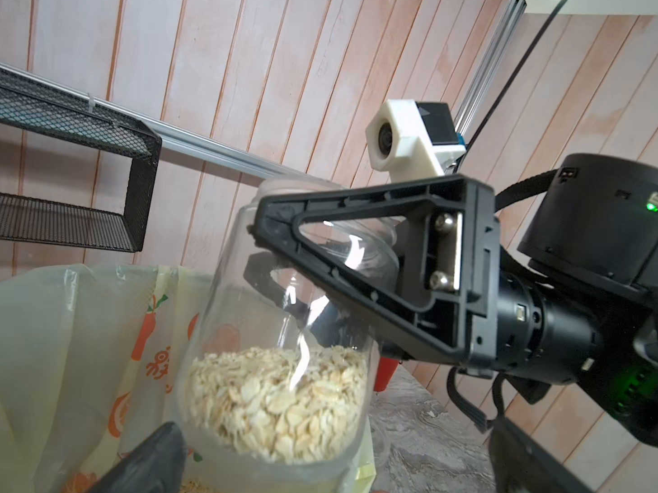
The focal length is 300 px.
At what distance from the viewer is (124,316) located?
0.287m

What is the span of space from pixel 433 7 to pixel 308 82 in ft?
1.158

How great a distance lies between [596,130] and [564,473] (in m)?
0.853

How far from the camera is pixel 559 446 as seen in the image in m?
0.642

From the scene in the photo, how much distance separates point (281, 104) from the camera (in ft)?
1.850

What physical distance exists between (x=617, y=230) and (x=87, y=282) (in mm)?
360

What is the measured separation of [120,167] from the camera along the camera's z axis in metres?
0.454

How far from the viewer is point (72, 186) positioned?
43.0 cm

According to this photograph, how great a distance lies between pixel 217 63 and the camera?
480mm

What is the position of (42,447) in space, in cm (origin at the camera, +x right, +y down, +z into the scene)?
(-23.0, 15.1, 24.5)

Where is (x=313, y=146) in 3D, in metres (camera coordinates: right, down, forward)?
(-0.031, -0.193, 0.637)

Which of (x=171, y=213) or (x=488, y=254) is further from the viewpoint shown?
(x=171, y=213)

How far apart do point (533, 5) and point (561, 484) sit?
103.8cm

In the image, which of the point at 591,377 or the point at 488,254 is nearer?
the point at 488,254

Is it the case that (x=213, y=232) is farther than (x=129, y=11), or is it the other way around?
(x=213, y=232)

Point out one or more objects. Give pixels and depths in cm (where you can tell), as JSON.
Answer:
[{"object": "oatmeal", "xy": [274, 406]}, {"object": "liner", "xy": [30, 334], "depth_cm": 22.0}]

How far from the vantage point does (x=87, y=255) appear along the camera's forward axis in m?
0.461

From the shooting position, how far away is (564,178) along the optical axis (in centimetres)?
16.6
